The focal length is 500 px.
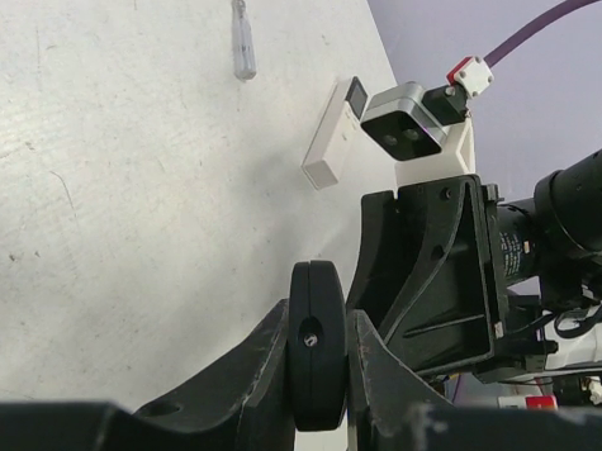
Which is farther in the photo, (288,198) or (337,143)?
(337,143)

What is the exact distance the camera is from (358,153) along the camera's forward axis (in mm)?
563

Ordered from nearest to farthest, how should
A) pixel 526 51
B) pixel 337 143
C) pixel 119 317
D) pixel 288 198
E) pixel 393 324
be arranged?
1. pixel 393 324
2. pixel 119 317
3. pixel 288 198
4. pixel 337 143
5. pixel 526 51

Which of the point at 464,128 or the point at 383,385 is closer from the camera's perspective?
the point at 383,385

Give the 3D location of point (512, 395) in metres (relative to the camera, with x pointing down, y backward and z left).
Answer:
(0.306, -0.849, -0.380)

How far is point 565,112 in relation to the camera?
0.68 meters

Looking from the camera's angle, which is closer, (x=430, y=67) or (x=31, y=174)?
(x=31, y=174)

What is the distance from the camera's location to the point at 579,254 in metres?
0.30

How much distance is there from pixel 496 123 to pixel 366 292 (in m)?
0.54

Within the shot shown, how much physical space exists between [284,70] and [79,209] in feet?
0.86

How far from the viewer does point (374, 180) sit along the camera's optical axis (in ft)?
1.92

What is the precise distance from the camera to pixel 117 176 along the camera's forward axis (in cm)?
29.1

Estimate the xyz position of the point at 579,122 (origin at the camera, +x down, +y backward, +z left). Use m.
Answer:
(-0.145, -0.675, -0.389)

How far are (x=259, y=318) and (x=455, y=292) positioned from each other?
15.3 cm

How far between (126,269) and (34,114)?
0.292ft

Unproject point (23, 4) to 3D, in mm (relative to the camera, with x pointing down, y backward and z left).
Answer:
(-111, -269, 140)

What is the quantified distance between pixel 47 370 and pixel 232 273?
140mm

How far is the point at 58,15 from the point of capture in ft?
0.94

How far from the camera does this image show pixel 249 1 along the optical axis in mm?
446

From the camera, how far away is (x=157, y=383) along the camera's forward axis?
0.28 meters

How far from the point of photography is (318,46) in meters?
0.54

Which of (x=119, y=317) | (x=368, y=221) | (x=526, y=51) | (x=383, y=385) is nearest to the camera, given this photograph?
(x=383, y=385)

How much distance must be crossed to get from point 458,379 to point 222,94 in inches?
19.75
